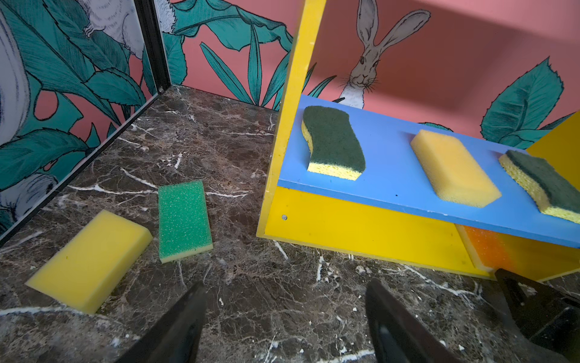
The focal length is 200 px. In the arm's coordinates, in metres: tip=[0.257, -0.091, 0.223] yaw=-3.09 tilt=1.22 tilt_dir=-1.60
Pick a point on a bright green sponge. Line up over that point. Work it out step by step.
Bright green sponge: at (184, 223)
Spot straight below the gripper: (242, 346)
Gap right in the picture: about -0.106 m
Gap up in the picture: about 0.135 m
Picture right, in the arm's axes = (cos(yaw), sin(yaw)) = (cos(-3.09), sin(-3.09)) = (-0.999, -0.052)
Picture up, in the arm's axes = (-sin(yaw), cos(yaw)) = (0.052, -0.999)
Move = gap right * picture right + gap up * picture up = -0.106 * (-0.999, -0.052) + 0.135 * (0.052, -0.999) = (0.113, -0.129) m
Target = tip + move = (0.257, -0.091) + (0.113, -0.129) = (0.370, -0.220) m
Length of the move = sqrt(0.113^2 + (-0.129)^2) = 0.171 m
Lined up already (within 0.02 m)? 0.171 >= 0.02, so no
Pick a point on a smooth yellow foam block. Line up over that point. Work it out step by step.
Smooth yellow foam block: at (79, 277)
Spot straight below the gripper: (242, 346)
Gap right in the picture: about -0.194 m
Gap up in the picture: about 0.054 m
Picture right, in the arm's axes = (cos(yaw), sin(yaw)) = (cos(-3.09), sin(-3.09)) = (-0.999, -0.052)
Picture up, in the arm's axes = (-sin(yaw), cos(yaw)) = (0.052, -0.999)
Move = gap right * picture right + gap up * picture up = -0.194 * (-0.999, -0.052) + 0.054 * (0.052, -0.999) = (0.197, -0.044) m
Target = tip + move = (0.257, -0.091) + (0.197, -0.044) = (0.454, -0.135) m
Length of the move = sqrt(0.197^2 + (-0.044)^2) = 0.202 m
Lined up already (within 0.02 m)? 0.202 >= 0.02, so no
